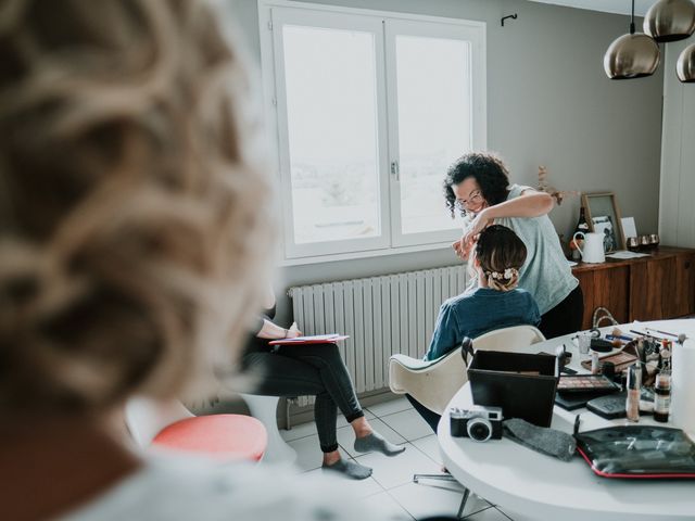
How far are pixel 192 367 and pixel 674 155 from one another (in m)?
5.03

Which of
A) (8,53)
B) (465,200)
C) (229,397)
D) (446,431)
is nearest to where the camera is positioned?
(8,53)

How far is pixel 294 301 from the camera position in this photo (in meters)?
2.98

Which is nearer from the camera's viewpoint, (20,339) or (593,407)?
(20,339)

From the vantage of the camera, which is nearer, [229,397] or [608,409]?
[608,409]

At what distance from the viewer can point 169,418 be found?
7.00 feet

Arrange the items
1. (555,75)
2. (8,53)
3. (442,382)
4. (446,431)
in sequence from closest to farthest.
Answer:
(8,53), (446,431), (442,382), (555,75)

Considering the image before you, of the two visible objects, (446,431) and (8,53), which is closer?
(8,53)

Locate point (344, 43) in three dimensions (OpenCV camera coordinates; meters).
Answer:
(-0.02, -1.29, 3.10)

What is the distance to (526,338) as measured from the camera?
1962mm

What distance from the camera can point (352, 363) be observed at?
321cm

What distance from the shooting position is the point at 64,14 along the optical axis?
0.94 feet

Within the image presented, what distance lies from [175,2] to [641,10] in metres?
4.69

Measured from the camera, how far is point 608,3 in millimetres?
3795

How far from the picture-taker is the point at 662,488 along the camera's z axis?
107 cm

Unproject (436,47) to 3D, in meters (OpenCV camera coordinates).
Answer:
(0.57, -1.38, 3.38)

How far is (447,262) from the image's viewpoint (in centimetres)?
356

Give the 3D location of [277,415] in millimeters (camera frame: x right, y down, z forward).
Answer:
(-420, 928, 3127)

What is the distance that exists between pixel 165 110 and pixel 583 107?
4.27 m

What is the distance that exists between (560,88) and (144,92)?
13.5ft

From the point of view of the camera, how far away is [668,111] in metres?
4.38

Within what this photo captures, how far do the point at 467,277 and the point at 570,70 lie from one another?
1.79m

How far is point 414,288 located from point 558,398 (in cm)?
187
